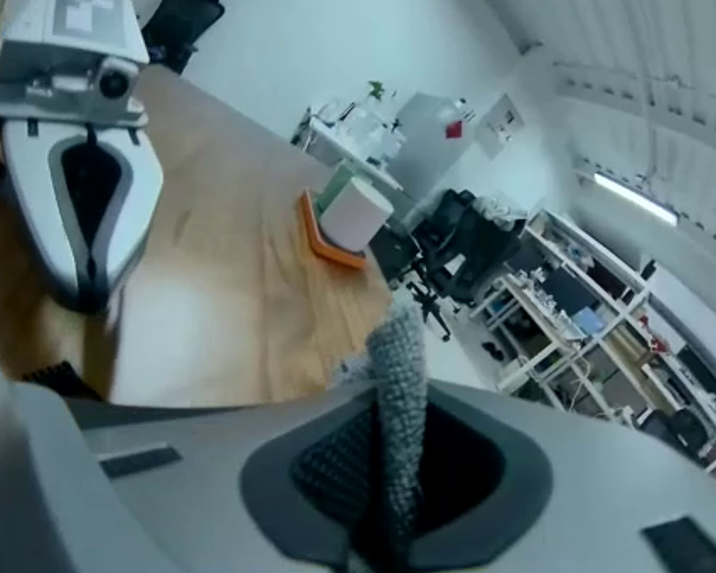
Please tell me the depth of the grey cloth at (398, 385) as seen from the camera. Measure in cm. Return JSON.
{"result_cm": 7}
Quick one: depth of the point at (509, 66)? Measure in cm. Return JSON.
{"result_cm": 162}
